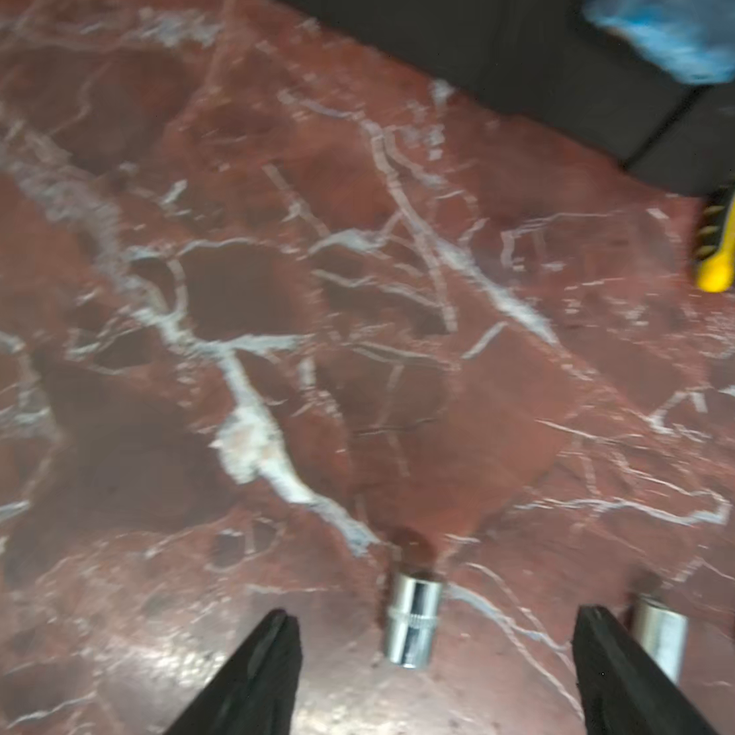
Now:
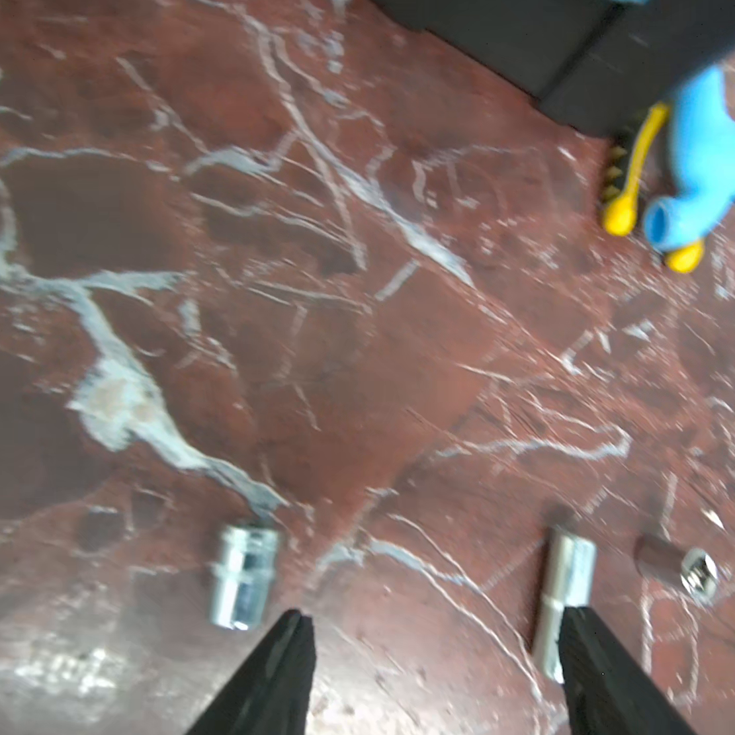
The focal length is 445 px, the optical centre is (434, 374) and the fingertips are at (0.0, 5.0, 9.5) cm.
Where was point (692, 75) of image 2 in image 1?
out of view
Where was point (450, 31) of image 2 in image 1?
[539, 113]
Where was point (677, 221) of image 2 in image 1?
out of view
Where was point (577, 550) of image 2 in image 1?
[664, 621]
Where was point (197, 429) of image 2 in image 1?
[307, 469]
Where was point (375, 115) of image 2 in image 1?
[469, 192]
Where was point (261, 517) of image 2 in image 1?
[354, 552]
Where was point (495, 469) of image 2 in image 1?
[575, 527]
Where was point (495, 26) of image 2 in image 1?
[582, 107]
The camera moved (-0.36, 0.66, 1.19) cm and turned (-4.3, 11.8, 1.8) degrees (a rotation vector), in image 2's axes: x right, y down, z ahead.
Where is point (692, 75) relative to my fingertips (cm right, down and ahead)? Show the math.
Match in image 1: out of view, so can't triangulate
Depth: about 15.5 cm
Right of the camera: about 9.0 cm
Down from the camera: about -9.8 cm
Offset = (right, down, depth) - fingertips = (9.0, -9.8, 15.5) - (0.0, 5.0, 9.5) = (9.0, -14.8, 6.0) cm
Between the fingers? no
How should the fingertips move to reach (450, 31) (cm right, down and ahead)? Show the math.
Match in image 1: (539, 113)
Lens distortion: small
With the camera's turn undone = (539, 113) rotated by (4.3, -11.8, -1.8) degrees = (439, 72)
Shift in y = 72 - 31 = 41 px
Pixels from centre = 72 - 374 = -302 px
Depth = (focal length * move down - pixels from centre * move ahead) / shift = (445 * 0.66 - (-302) * 1.19) / 41 = (293.7 - (-359.38)) / 41 = 653.08 / 41 = 15.9 cm
Right of the camera: about 0.5 cm
Down from the camera: about -11.5 cm
Offset = (right, down, depth) - fingertips = (0.5, -11.5, 15.9) - (0.0, 5.0, 9.5) = (0.5, -16.5, 6.4) cm
Between the fingers? no
